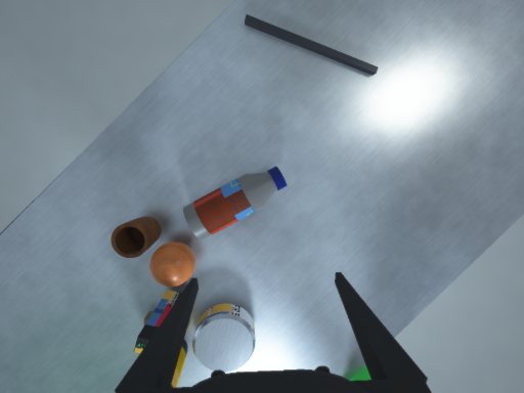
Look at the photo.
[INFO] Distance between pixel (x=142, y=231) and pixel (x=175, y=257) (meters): 0.049
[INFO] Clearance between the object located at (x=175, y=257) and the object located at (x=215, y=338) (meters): 0.059
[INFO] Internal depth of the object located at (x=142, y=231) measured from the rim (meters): 0.044
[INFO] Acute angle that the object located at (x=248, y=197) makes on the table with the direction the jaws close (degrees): 26
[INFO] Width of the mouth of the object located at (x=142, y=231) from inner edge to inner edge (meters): 0.034
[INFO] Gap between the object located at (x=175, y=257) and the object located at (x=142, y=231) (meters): 0.008
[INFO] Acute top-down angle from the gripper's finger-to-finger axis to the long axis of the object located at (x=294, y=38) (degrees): 21
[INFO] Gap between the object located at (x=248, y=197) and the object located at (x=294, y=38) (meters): 0.164
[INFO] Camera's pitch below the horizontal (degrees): 83
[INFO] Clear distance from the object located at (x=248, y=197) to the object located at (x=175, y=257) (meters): 0.021
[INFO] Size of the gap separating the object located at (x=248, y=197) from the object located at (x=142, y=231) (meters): 0.047
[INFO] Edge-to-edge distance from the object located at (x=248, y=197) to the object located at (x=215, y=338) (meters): 0.103
